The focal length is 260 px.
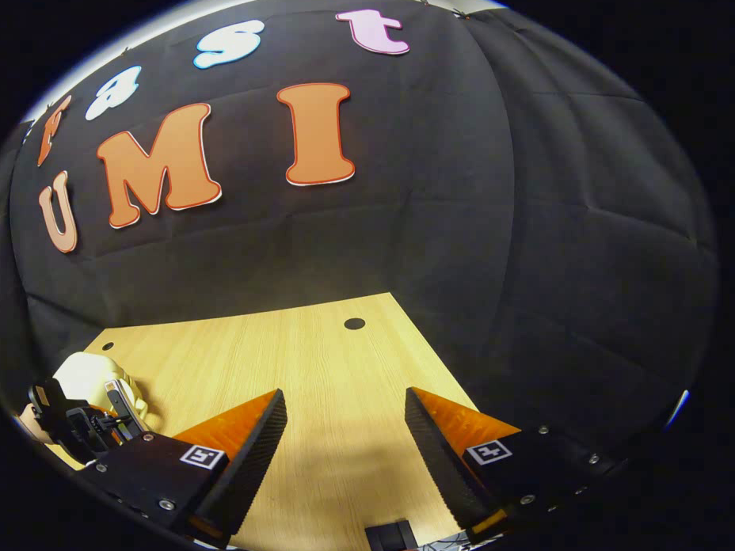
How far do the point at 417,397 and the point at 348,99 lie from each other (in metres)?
0.622

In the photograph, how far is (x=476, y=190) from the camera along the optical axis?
1.894 feet

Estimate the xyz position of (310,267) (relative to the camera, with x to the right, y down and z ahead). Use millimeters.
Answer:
(-150, -26, 671)

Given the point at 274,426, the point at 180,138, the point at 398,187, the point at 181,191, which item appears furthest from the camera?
the point at 398,187

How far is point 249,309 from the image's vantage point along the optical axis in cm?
69.1

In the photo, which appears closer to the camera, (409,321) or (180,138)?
(180,138)

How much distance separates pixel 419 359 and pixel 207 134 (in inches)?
28.34

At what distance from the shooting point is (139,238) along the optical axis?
1.521 feet

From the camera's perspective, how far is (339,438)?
30.5 centimetres

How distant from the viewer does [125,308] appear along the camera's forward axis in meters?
0.547

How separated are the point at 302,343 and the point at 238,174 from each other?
0.467m

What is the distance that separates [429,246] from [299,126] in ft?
1.659

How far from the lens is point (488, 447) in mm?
68

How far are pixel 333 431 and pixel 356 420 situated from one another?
0.042 metres

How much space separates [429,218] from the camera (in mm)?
684

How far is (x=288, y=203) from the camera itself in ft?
1.828

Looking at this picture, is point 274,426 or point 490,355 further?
point 490,355

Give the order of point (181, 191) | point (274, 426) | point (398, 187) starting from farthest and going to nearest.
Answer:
point (398, 187), point (181, 191), point (274, 426)

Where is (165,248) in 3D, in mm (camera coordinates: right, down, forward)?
(-519, -84, 509)

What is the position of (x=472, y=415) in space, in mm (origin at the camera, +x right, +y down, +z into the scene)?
(56, 79, 105)

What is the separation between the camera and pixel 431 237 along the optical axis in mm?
719

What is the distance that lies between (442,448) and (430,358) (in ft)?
1.451

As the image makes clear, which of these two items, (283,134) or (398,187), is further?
(398,187)
